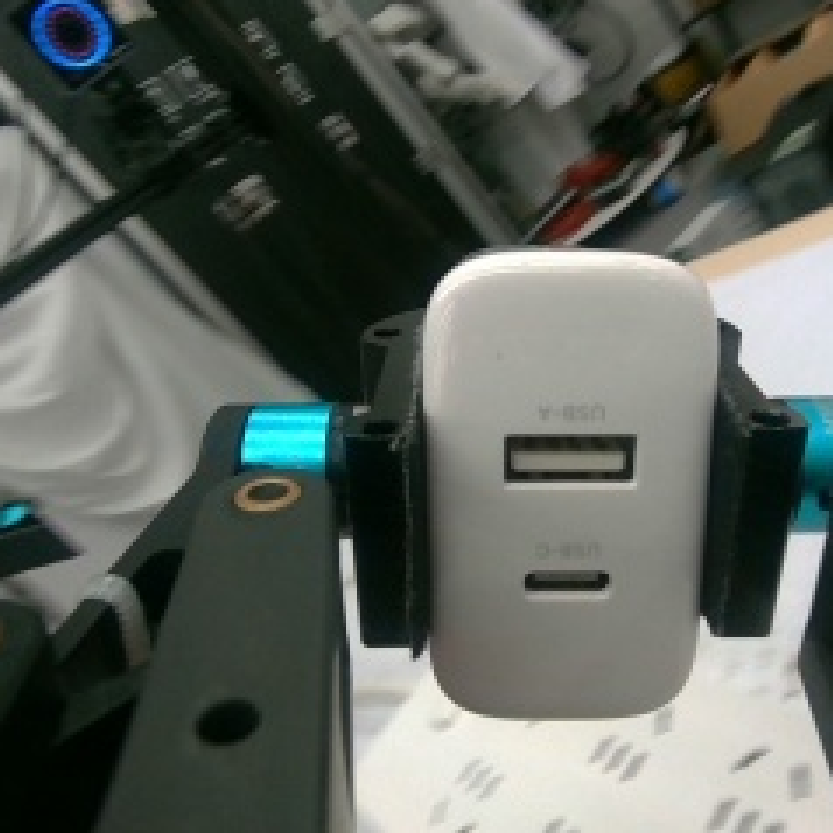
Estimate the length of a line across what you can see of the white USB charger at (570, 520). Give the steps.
Real size ≈ 5.6 cm
Edge pixels: (570, 253), (570, 715)
Apparent size = 715 - 253 = 462 px
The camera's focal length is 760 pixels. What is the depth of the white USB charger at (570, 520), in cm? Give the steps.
Distance from the camera = focal length · real size / apparent size = 760 · 5.6 / 462 = 9.2 cm
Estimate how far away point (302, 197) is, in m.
1.959
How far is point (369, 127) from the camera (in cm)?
202.6
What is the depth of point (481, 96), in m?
2.467
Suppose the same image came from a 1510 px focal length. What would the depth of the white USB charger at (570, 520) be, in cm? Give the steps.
Distance from the camera = focal length · real size / apparent size = 1510 · 5.6 / 462 = 18.3 cm
